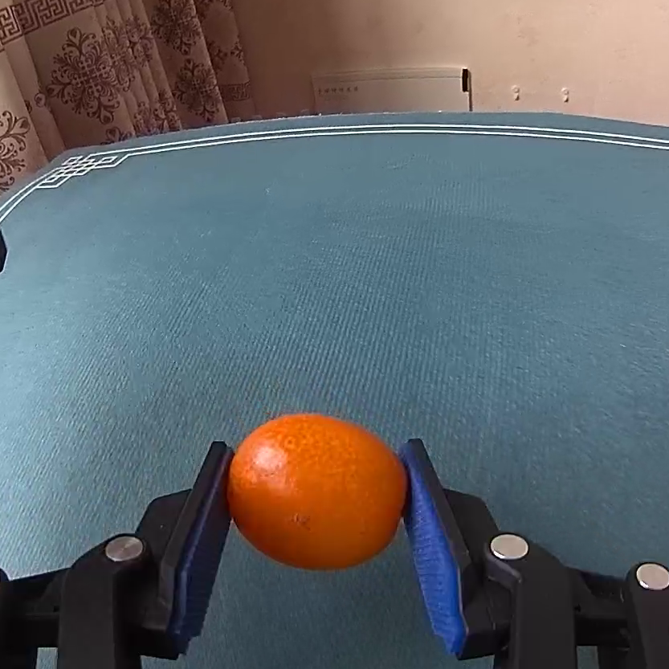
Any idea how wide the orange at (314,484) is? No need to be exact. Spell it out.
Thirty-six millimetres
